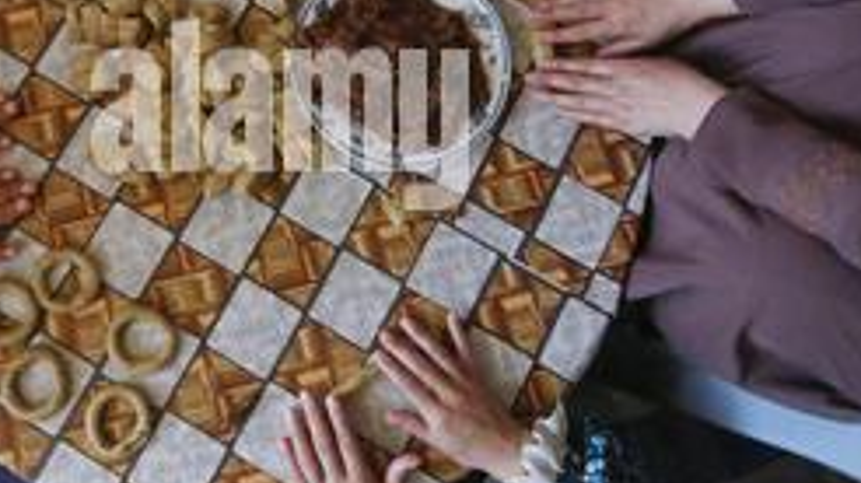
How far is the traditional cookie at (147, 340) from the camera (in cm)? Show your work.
Endpoints: (106, 340), (179, 340)
True size ≈ 6.9 cm
Size in the image = 179 - 106 = 73 px
Focal length ≈ 1190 px
Depth = focal length * true size / size in the image = 1190 * 6.9 / 73 = 112.5 cm
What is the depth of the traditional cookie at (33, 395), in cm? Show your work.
Endpoints: (36, 344), (36, 423)
True size ≈ 7.4 cm
Size in the image = 423 - 344 = 79 px
Depth = focal length * true size / size in the image = 1190 * 7.4 / 79 = 111.5 cm
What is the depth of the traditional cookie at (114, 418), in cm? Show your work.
Endpoints: (116, 382), (116, 463)
True size ≈ 7.5 cm
Size in the image = 463 - 382 = 81 px
Depth = focal length * true size / size in the image = 1190 * 7.5 / 81 = 110.2 cm
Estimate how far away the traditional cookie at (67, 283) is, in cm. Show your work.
Endpoints: (32, 280), (102, 280)
True size ≈ 6.7 cm
Size in the image = 102 - 32 = 70 px
Depth = focal length * true size / size in the image = 1190 * 6.7 / 70 = 113.9 cm
